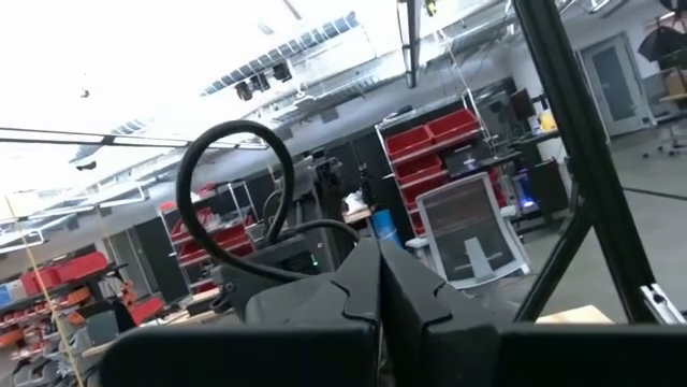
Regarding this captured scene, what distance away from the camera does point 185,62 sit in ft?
11.509

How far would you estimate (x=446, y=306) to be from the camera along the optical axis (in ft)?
0.209

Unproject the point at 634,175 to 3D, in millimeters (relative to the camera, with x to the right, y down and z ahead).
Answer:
(3554, -256, 4233)

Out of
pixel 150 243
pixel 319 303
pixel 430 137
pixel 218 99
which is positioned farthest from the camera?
pixel 150 243

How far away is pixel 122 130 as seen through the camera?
369.0cm

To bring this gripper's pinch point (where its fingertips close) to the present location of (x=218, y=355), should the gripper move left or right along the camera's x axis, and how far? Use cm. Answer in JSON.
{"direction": "left", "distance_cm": 2.3}

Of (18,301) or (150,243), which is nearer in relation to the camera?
(18,301)

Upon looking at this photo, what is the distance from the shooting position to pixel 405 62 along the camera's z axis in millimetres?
4739

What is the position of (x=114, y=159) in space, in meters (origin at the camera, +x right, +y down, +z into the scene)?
(-3.289, -0.522, 4.882)

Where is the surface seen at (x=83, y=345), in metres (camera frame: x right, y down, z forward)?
(-1.703, 0.963, 2.224)

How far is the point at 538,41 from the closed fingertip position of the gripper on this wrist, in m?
0.471

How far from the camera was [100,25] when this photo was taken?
8.807 ft

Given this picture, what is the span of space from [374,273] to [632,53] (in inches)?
241.43

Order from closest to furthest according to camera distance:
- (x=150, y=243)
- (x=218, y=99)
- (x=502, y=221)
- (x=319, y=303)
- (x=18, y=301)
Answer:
(x=319, y=303) < (x=502, y=221) < (x=18, y=301) < (x=218, y=99) < (x=150, y=243)

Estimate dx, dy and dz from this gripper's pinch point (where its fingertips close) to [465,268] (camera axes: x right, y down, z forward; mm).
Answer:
(729, 425, 2045)

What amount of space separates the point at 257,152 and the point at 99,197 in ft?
7.609

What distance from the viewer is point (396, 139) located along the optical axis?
12.769ft

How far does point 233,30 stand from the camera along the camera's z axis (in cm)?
344.8

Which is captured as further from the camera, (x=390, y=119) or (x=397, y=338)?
(x=390, y=119)

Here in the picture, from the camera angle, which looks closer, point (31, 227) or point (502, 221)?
point (502, 221)

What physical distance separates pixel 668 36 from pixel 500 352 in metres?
5.782

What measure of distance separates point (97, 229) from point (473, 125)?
202.66 inches

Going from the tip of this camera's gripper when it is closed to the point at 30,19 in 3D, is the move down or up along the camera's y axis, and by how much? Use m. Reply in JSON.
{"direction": "up", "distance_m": 1.245}

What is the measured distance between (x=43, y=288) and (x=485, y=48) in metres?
5.281

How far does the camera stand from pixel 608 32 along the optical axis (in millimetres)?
4507

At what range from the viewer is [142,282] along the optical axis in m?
4.907

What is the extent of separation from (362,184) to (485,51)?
2508 millimetres
